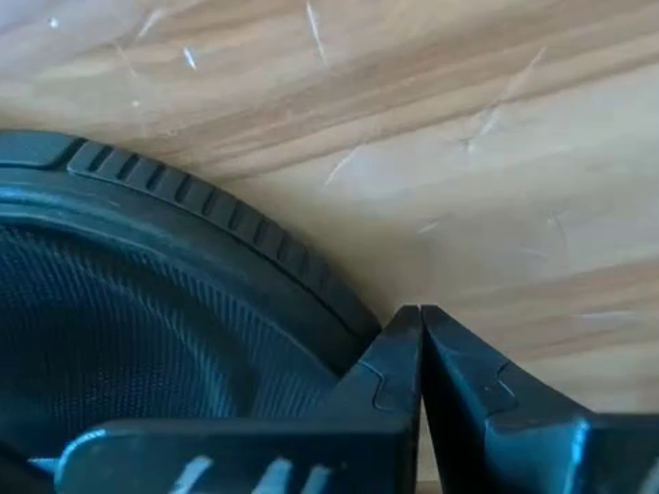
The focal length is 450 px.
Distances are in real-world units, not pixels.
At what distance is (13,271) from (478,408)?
0.102m

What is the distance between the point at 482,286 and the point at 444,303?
1.2 cm

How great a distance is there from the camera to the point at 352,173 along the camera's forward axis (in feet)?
0.304

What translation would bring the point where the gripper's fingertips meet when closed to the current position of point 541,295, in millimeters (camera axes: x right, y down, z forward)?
(32, -6, 2)

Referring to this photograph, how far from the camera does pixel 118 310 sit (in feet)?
0.357

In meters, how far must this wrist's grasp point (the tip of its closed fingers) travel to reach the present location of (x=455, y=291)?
0.013

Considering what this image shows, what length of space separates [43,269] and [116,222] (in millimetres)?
26

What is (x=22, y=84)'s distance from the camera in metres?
0.092

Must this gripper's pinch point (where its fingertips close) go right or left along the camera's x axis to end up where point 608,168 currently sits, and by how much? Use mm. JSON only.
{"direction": "right", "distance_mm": 32}

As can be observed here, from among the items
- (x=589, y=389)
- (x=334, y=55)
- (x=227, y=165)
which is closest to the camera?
(x=334, y=55)

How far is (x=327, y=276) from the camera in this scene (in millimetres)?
105

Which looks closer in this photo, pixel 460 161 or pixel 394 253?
pixel 460 161

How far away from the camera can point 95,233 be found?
3.58 inches

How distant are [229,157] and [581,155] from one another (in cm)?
7.1

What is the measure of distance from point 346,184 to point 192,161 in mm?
33

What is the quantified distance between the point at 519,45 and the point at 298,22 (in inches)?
1.44

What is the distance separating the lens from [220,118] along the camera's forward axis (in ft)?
0.293

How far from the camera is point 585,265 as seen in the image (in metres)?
0.099

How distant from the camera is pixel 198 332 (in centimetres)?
11.0

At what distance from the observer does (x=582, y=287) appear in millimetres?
104

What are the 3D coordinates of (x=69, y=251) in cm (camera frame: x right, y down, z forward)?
(-5.4, 0.1, 9.8)

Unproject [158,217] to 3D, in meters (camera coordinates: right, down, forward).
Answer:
(-0.033, -0.006, 0.092)

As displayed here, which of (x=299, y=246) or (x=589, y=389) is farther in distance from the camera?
(x=589, y=389)

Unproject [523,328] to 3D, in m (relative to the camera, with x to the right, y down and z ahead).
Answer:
(0.055, 0.023, 0.119)

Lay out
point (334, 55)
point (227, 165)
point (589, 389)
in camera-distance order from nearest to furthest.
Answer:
1. point (334, 55)
2. point (227, 165)
3. point (589, 389)

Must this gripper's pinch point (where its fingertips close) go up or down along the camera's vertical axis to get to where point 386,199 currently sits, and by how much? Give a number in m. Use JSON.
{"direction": "up", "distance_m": 0.029}

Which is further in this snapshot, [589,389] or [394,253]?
[589,389]
